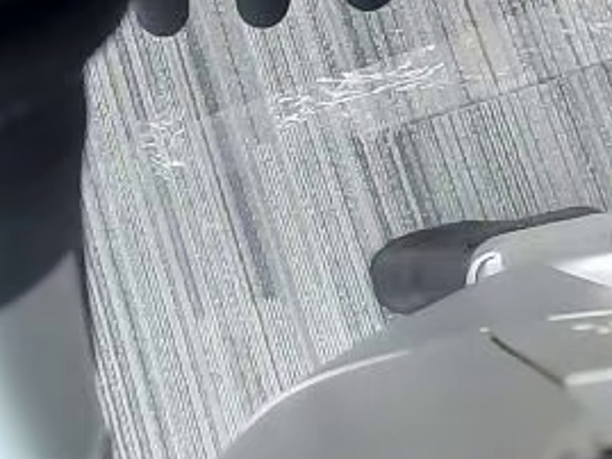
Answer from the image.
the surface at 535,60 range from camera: 60 cm
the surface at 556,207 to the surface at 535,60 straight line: 12 cm
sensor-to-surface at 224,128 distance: 64 cm
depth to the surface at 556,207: 61 cm
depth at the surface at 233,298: 65 cm
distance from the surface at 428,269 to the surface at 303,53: 22 cm
